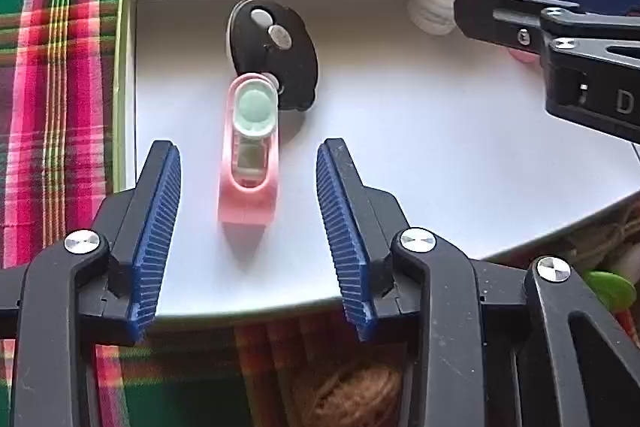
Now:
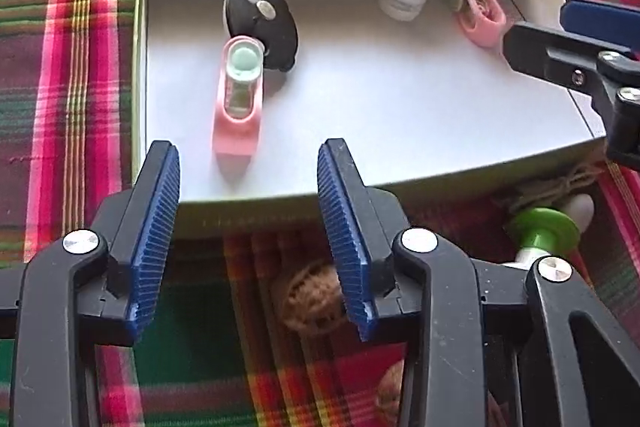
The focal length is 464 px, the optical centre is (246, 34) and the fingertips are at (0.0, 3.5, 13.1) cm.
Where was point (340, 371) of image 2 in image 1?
out of view
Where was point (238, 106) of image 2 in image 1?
[249, 166]
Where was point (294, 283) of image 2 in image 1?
[322, 393]
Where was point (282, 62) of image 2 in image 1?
[300, 99]
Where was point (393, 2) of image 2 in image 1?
[426, 14]
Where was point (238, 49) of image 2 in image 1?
[247, 91]
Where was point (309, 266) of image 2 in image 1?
[339, 372]
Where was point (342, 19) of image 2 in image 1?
[369, 38]
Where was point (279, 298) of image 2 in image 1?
[303, 401]
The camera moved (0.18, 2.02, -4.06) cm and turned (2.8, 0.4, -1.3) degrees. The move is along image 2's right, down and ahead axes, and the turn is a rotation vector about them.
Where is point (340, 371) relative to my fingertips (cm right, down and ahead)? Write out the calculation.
Match in image 1: out of view, so can't triangulate
Depth by eye: about 12.6 cm
Right of the camera: about 3.2 cm
Down from the camera: about 11.6 cm
Offset = (right, down, depth) - fingertips = (3.2, 11.6, 12.6) - (0.0, 3.5, 13.1) = (3.2, 8.1, -0.5) cm
Between the fingers? no
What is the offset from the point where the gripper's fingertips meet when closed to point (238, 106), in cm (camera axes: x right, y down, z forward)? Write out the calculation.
Match in image 1: (249, 166)
Lens distortion: small
Corrected for the turn = (249, 166) rotated by (-2.8, -0.4, 1.3) degrees = (242, 191)
Parallax in y = 191 - 106 = 85 px
Pixels from centre = 191 - 34 = 157 px
Depth = (focal length * move down - pixels from centre * move ahead) / parallax = (464 * 2.02 - 157 * (-4.06)) / 85 = (937.28 - (-637.42)) / 85 = 1574.7 / 85 = 18.5 cm
Right of the camera = (x - centre x) * depth / focal length = (238 - 246) * 18.5 / 464 = -0.3 cm
Down from the camera = (y - centre y) * depth / focal length = (106 - 34) * 18.5 / 464 = 2.9 cm
Offset = (right, down, depth) - fingertips = (-0.3, 2.9, 18.5) - (0.0, 3.5, 13.1) = (-0.3, -0.6, 5.4) cm
Between the fingers? no
